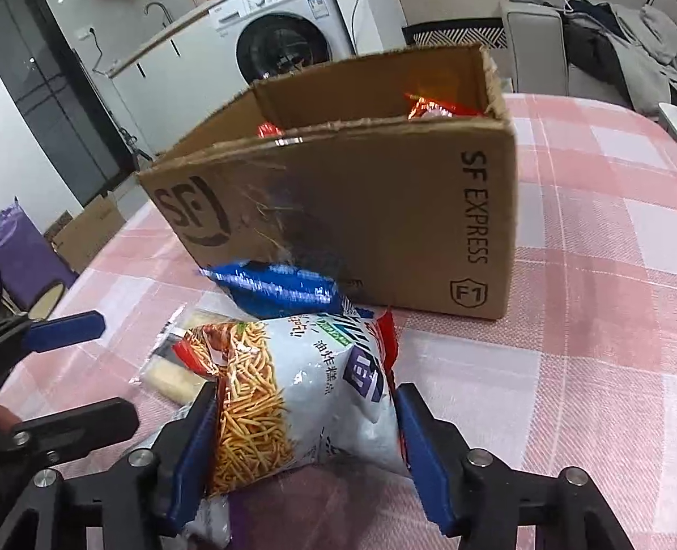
In this picture, how far from the camera is the point at column 179, row 444? A rough figure will do.

Roughly 3 in

Tell me the distance from the viewpoint to the point at column 480, row 339. A rough figure will do.

Roughly 7 in

How far is the point at column 101, row 165 from me, looking through this camera? A rough figure will do.

Roughly 91 in

Estimate how far from the lens the point at column 398, row 34 is. A rough figure will do.

Roughly 63 in

Which one's nearer, the point at column 394, row 221 or the point at column 411, row 429?

The point at column 411, row 429

Please tell me the depth of the point at column 409, row 457 as seen from the camera. A rough figure will do.

Roughly 4 in

how far is it the point at column 179, row 444 to the point at column 480, row 339
A rough figure will do.

Roughly 6 in

